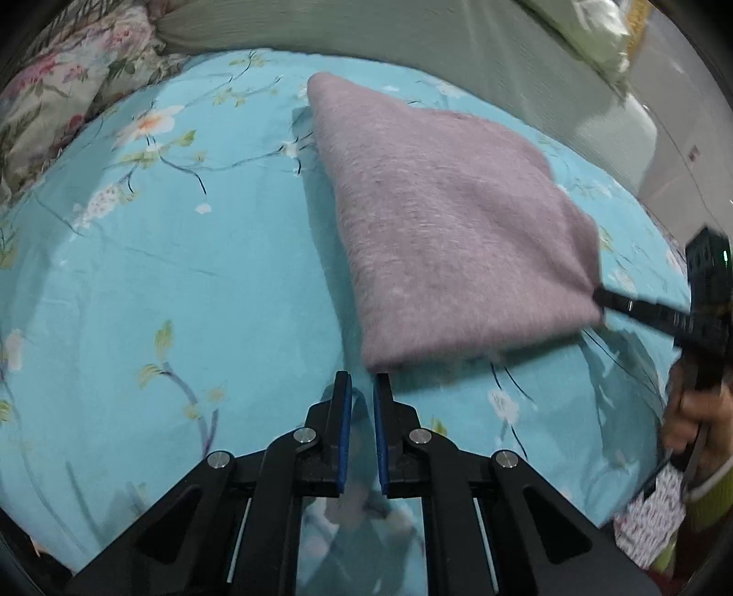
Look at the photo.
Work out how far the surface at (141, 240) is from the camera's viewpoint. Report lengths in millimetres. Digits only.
144
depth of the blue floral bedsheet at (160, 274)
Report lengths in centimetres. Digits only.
13.7
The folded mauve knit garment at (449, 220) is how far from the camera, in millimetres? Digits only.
160
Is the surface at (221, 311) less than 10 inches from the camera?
Yes
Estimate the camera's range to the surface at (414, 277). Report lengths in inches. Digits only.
5.5
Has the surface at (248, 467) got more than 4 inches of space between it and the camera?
No
